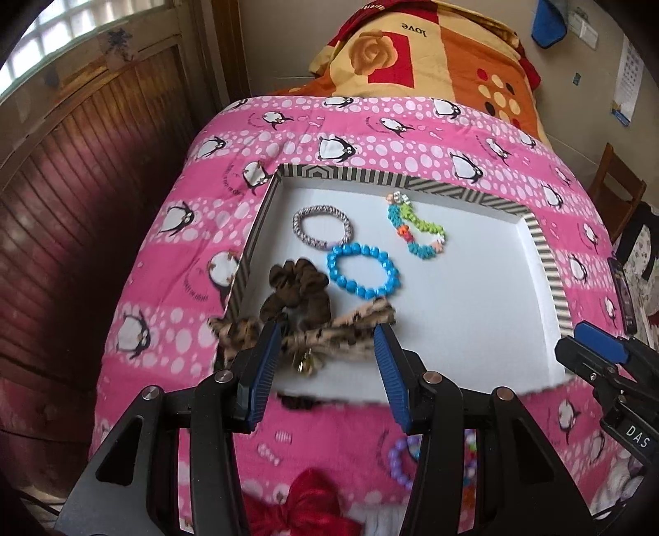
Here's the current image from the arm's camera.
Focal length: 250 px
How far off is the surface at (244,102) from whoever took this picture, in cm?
37.6 cm

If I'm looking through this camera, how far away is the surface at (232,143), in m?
0.320 m

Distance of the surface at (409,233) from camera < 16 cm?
no

